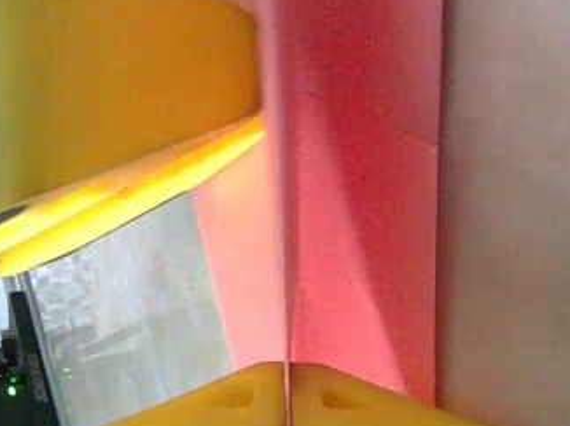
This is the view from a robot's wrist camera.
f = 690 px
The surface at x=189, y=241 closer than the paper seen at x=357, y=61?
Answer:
no
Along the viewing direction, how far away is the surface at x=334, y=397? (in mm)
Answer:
approx. 83mm
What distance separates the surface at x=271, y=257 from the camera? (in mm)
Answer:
approx. 121mm
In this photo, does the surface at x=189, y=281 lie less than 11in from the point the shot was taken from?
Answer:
yes
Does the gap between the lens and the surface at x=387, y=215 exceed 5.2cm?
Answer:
yes
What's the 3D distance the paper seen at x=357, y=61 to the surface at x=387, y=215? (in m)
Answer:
approx. 0.020m
